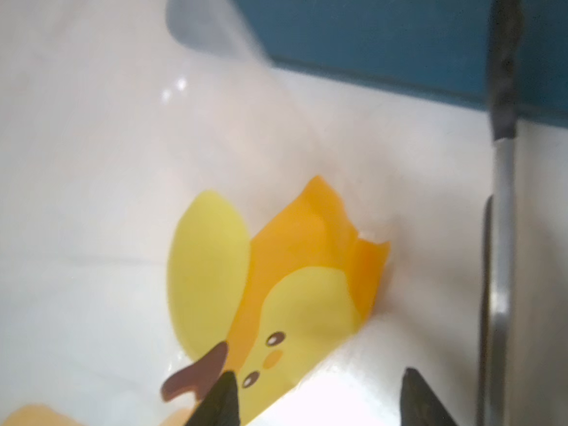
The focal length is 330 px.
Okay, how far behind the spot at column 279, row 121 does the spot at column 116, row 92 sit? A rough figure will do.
Approximately 7 centimeters.
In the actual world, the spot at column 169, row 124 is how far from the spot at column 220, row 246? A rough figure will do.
It's about 9 centimeters.
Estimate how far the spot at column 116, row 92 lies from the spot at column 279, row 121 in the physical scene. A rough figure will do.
15 centimeters
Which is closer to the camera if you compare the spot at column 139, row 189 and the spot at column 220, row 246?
The spot at column 220, row 246 sits closer.
